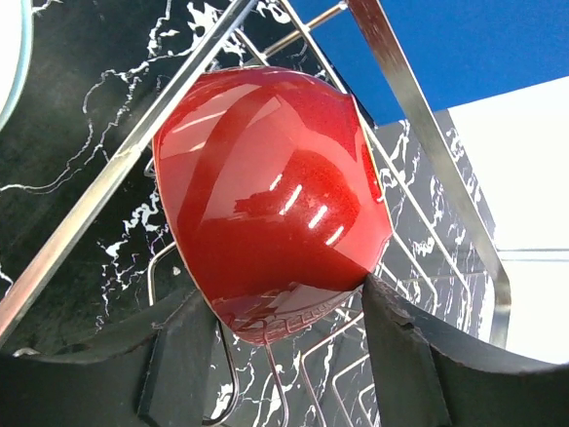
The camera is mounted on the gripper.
sideways offset of the red bowl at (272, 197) from fingertips (metres): 0.005 left
